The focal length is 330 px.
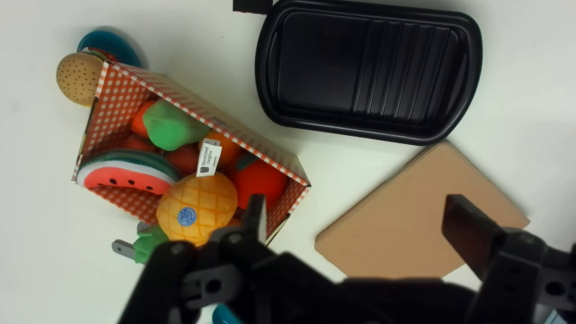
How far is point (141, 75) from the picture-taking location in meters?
0.375

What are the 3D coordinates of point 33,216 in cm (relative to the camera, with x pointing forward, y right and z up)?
(61.4, -47.6, -9.8)

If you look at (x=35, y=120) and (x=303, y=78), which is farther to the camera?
(x=35, y=120)

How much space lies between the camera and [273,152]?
1.351 ft

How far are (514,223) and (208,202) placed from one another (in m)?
0.411

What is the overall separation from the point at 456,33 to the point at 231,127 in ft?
0.922

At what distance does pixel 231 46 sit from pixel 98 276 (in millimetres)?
535

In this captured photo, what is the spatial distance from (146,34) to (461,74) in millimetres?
397

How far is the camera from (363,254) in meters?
0.516

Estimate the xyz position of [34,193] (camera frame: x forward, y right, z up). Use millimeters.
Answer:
(589, -454, -53)

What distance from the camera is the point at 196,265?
0.109 metres

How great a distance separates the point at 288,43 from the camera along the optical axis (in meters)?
0.411

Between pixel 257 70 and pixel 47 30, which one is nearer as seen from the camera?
pixel 257 70

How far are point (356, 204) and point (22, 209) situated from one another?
23.85 inches

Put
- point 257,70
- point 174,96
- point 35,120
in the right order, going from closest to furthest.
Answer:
point 174,96 < point 257,70 < point 35,120

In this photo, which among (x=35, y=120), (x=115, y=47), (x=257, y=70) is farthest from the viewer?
(x=35, y=120)

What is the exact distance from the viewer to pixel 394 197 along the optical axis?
46.8 centimetres

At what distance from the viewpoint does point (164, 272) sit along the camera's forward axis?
9.7 cm

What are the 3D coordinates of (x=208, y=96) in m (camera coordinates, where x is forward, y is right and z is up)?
(0.458, -0.113, 0.093)

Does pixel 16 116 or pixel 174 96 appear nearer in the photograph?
pixel 174 96

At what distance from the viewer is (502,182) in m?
0.443

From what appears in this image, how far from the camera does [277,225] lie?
40.3 cm

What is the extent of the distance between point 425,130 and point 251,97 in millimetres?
231
